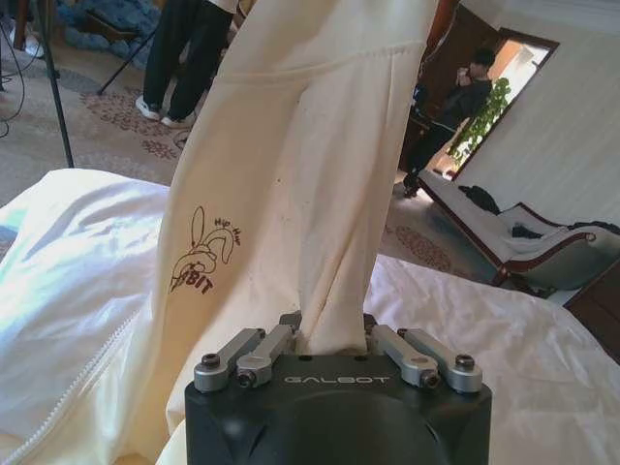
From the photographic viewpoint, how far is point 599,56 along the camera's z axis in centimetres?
354.3

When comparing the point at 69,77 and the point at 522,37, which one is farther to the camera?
the point at 522,37

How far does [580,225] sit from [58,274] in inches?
132.09

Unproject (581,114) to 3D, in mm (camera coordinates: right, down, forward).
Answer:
(2613, -1135, 3556)

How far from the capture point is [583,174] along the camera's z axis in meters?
3.414

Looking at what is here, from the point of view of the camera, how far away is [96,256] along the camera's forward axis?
1.983ft

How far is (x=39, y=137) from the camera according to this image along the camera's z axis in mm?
1835

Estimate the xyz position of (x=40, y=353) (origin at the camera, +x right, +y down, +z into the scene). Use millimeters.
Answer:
(-328, 147, 464)

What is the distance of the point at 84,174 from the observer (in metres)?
0.736

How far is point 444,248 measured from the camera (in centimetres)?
350.5

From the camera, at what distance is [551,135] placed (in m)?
3.765

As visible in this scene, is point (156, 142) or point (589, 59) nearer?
point (156, 142)

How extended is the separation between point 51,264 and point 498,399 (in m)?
0.881

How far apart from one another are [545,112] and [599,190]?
1.061 metres

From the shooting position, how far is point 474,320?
1074 millimetres

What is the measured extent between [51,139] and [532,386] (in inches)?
88.03
